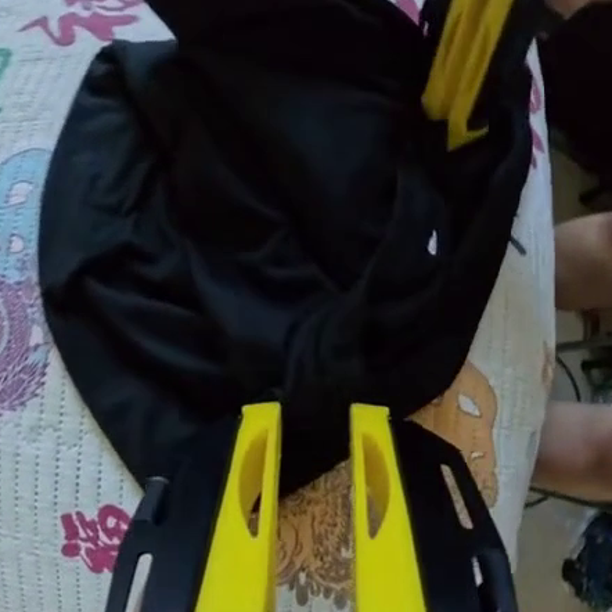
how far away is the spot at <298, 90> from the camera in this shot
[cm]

I'd estimate 23.9 cm.

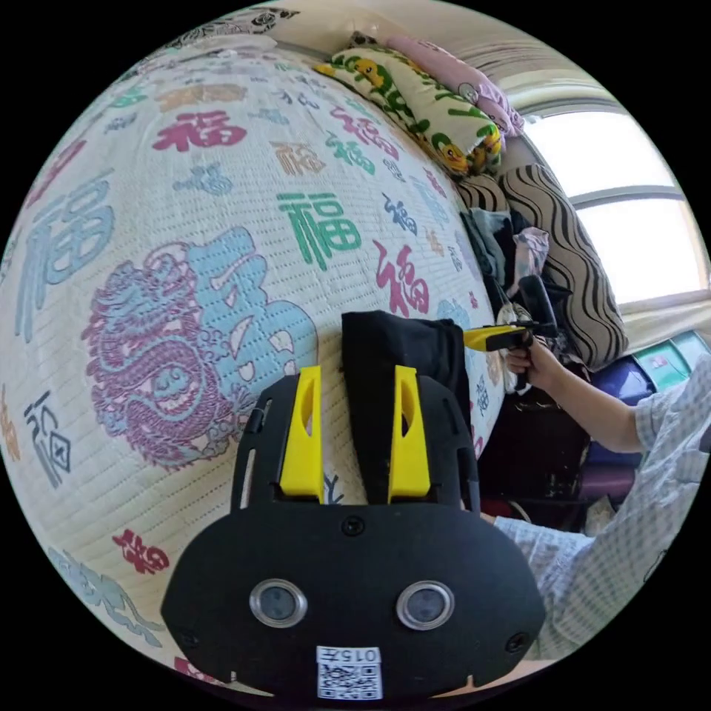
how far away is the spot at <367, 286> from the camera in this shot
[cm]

I'd estimate 21.9 cm.

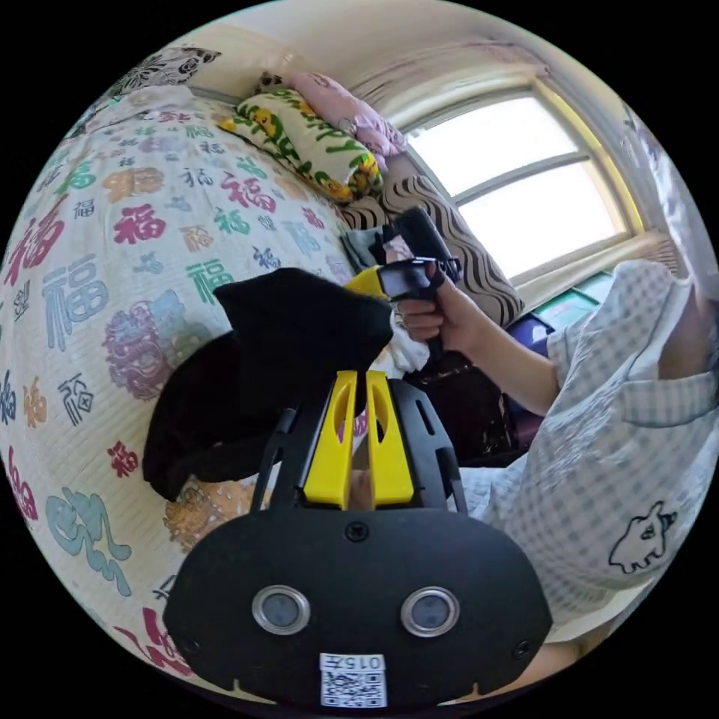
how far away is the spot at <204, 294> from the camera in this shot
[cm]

I'd estimate 30.7 cm.

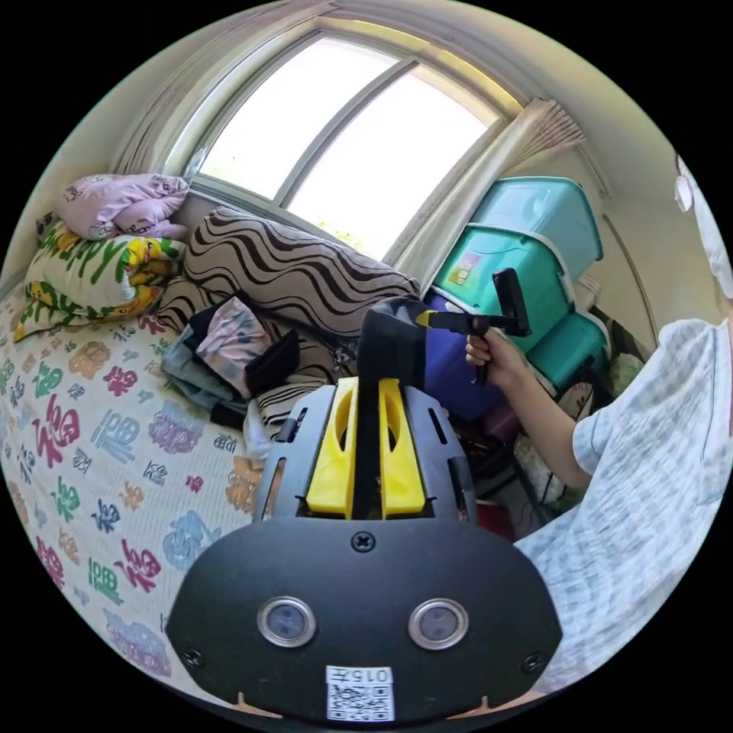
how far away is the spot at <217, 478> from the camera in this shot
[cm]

I'd estimate 33.4 cm.

